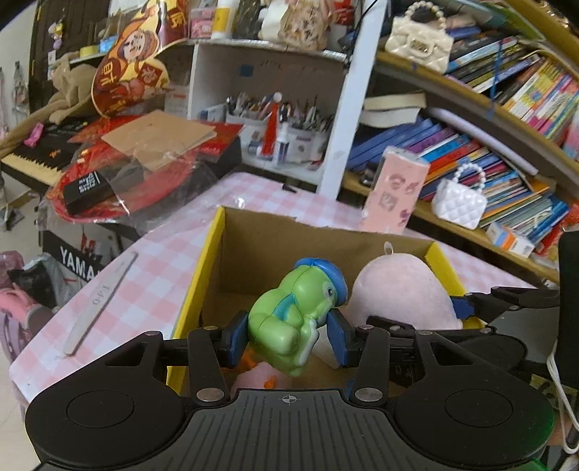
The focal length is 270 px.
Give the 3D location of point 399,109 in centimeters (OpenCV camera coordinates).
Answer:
(21.9, -28.3, 46.3)

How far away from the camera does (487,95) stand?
40.2 cm

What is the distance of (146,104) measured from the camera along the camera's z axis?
61.4 cm

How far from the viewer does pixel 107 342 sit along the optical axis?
0.22 m

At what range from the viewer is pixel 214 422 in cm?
5.0

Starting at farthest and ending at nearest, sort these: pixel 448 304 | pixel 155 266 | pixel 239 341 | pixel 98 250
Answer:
pixel 98 250
pixel 155 266
pixel 448 304
pixel 239 341

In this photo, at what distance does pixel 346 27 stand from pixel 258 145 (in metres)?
0.38

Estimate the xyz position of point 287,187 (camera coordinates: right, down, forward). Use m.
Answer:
(-0.008, -0.130, 0.557)

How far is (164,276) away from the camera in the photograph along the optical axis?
1.029 feet

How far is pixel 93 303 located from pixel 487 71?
2.582ft

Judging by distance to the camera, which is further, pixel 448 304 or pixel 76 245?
pixel 76 245

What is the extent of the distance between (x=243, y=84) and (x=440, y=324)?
0.87m

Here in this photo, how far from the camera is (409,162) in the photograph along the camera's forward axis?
37.6cm

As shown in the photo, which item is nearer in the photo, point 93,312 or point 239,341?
point 239,341

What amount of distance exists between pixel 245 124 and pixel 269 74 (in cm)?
22.3

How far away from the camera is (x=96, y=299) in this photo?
256 millimetres

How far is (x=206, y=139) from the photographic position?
0.53 metres

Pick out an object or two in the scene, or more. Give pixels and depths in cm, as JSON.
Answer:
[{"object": "green toy", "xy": [292, 319], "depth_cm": 13.5}, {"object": "box", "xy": [197, 275], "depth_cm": 17.4}]
